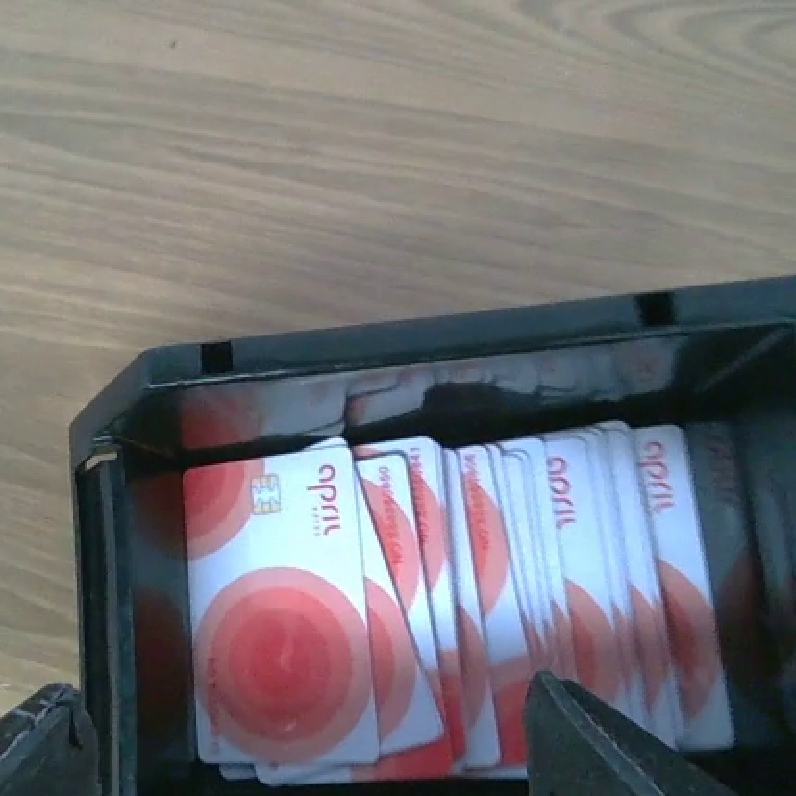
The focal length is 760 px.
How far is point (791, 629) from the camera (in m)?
0.164
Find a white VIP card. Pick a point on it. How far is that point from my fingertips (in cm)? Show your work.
Where the fingertips would meet: at (310, 723), depth ≈ 9.6 cm
White VIP card: at (664, 472), depth ≈ 20.3 cm
Forward = object depth − fingertip depth = 20.3 − 9.6 = 10.7 cm
Right of the fingertips ≈ 9.6 cm
Down from the fingertips ≈ -3.1 cm
Total distance = √(forward² + right² + down²) = √(10.7² + 9.6² + (-3.1)²) = 14.7 cm
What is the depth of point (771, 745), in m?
0.176
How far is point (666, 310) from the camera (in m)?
0.153
